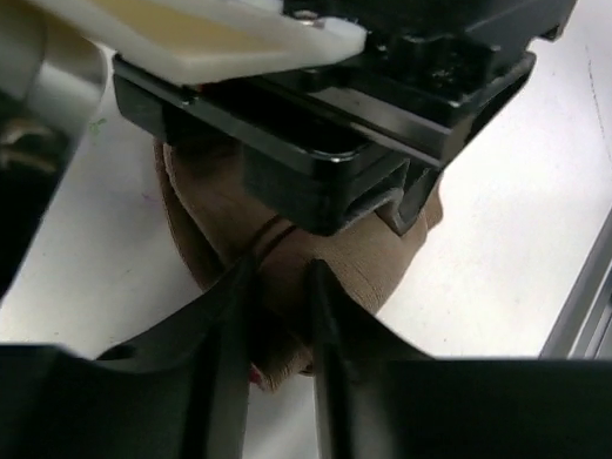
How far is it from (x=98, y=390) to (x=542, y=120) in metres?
0.303

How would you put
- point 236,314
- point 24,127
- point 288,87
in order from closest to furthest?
point 24,127 < point 288,87 < point 236,314

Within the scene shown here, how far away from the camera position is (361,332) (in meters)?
0.088

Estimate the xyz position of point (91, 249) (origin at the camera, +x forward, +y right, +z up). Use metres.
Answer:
(0.148, -0.070, -0.006)

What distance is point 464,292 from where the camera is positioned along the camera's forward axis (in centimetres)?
22.4

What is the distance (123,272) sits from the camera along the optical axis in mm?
151

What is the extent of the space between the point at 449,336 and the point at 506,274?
2.11 inches

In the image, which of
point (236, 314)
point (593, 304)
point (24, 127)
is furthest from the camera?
point (593, 304)

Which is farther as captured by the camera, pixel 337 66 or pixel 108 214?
pixel 108 214

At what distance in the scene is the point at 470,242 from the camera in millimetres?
232

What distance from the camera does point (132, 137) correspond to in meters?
0.160

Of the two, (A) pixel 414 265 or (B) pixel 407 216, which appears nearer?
(B) pixel 407 216

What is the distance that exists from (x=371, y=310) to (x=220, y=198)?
0.206 ft

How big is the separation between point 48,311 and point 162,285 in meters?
0.035

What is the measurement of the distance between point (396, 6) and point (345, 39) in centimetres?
1.3

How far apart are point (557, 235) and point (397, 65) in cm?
24.6

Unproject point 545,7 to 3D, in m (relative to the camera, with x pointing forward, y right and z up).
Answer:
(0.094, 0.050, 0.046)

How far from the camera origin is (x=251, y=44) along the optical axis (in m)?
0.063

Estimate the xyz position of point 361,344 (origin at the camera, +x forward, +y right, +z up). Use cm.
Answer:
(8.1, 1.0, -2.0)

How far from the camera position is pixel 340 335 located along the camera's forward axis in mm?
86

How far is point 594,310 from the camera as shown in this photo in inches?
10.63

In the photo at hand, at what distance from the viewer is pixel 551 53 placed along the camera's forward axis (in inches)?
11.85

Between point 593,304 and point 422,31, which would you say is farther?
point 593,304
